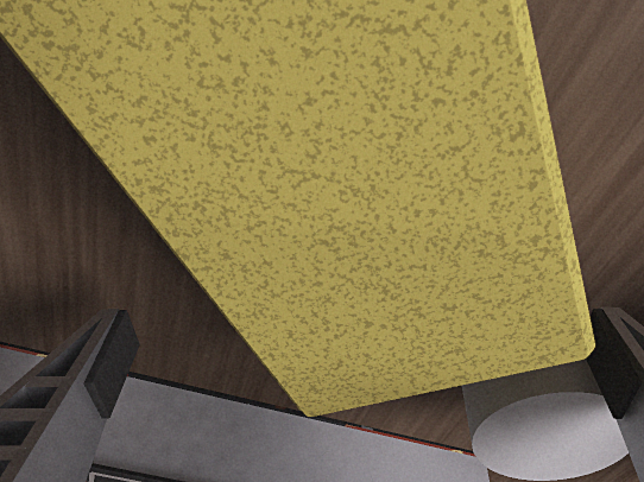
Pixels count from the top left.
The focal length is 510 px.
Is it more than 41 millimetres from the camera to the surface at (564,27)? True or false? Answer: True
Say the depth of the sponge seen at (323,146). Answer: Roughly 70 millimetres
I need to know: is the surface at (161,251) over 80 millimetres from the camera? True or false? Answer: True
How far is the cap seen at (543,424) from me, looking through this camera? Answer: Roughly 122 millimetres
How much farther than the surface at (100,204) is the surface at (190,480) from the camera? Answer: Roughly 24 millimetres
